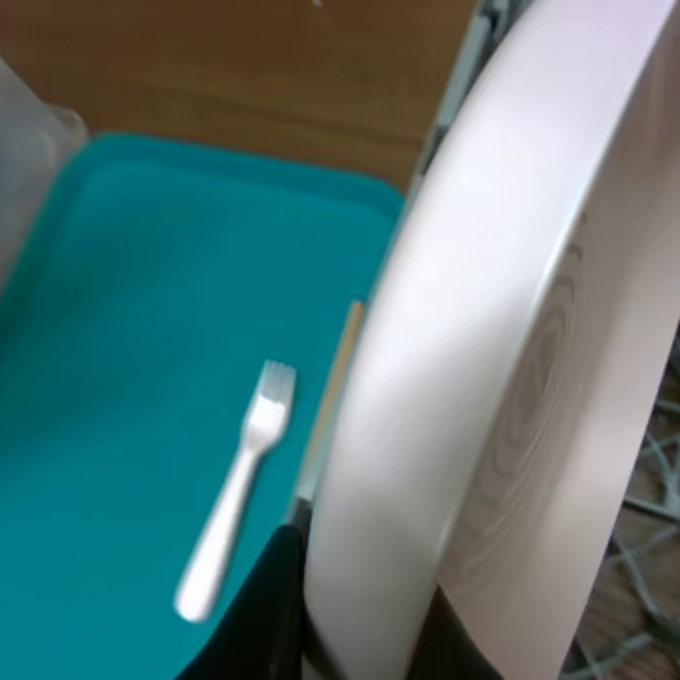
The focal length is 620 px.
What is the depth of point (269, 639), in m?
0.061
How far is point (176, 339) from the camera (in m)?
0.423
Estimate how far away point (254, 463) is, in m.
0.372
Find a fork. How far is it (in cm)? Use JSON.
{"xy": [263, 427], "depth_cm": 37.6}
